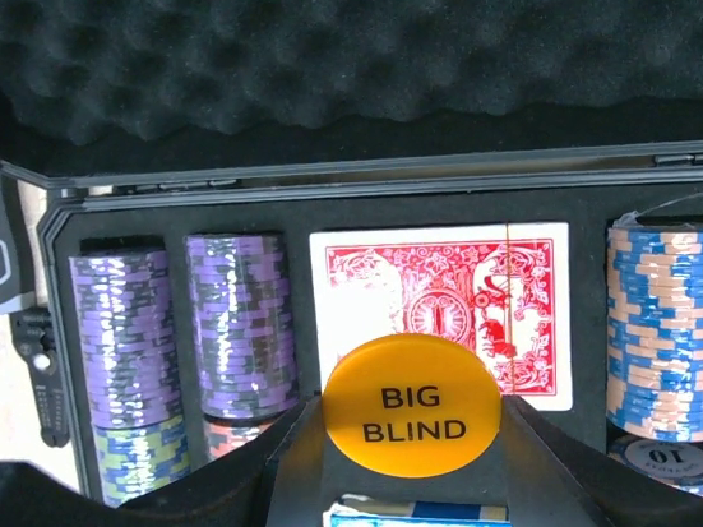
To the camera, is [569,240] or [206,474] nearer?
[206,474]

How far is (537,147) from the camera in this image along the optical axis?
17.4 centimetres

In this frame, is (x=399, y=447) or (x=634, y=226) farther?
(x=634, y=226)

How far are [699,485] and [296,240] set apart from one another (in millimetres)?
160

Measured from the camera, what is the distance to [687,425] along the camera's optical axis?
6.34 inches

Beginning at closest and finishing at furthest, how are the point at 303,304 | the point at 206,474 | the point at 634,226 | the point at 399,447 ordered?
1. the point at 206,474
2. the point at 399,447
3. the point at 634,226
4. the point at 303,304

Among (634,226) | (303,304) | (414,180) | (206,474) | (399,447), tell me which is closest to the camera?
(206,474)

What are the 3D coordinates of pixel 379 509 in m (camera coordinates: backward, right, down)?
(-0.211, 0.011, 0.094)

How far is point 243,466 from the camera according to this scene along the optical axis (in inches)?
3.52

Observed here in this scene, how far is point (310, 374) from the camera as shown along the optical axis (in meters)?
0.216

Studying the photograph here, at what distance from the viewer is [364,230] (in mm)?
197

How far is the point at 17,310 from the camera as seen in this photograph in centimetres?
31.1

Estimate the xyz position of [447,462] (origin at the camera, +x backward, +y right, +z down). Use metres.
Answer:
(-0.146, 0.026, 0.053)

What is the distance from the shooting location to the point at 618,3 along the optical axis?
0.147 meters

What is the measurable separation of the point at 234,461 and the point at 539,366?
0.123 meters

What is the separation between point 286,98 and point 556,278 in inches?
4.39

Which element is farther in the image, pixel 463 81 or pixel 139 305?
pixel 139 305

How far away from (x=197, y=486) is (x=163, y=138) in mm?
166

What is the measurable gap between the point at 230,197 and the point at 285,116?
37mm

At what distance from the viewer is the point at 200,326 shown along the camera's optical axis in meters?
0.212

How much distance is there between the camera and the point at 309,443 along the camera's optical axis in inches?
4.33

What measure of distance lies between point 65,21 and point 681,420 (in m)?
0.235

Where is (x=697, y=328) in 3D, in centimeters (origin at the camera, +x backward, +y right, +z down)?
(-15.7, 10.6, 2.0)
